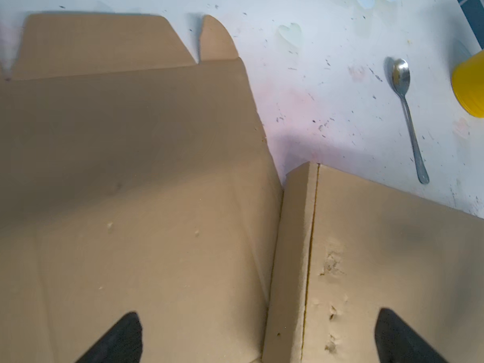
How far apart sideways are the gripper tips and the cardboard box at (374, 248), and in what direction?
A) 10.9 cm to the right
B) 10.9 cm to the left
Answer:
A) 10.9 cm to the right
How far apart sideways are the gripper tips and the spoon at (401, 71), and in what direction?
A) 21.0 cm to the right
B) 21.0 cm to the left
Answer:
A) 21.0 cm to the right
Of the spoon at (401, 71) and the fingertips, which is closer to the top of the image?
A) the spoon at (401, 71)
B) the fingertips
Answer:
A) the spoon at (401, 71)
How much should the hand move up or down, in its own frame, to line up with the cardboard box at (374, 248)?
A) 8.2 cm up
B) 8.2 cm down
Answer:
B) 8.2 cm down
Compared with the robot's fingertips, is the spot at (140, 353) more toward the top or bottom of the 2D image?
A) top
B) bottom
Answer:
B) bottom
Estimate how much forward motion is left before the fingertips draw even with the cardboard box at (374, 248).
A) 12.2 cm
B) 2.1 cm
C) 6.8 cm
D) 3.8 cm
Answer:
A) 12.2 cm
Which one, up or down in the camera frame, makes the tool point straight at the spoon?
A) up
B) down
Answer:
A) up
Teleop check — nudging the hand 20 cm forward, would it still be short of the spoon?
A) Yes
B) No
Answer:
A) Yes
